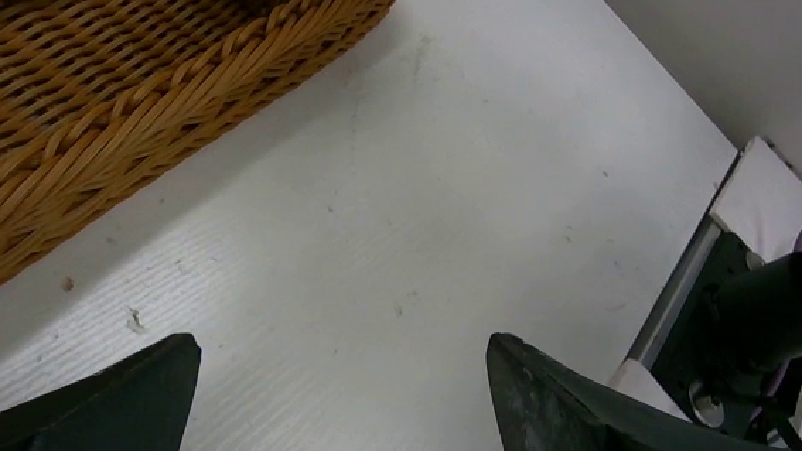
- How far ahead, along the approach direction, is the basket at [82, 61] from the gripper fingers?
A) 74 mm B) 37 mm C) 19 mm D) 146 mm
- D)
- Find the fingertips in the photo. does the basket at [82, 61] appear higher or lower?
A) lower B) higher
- B)
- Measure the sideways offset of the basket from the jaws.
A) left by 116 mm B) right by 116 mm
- A)
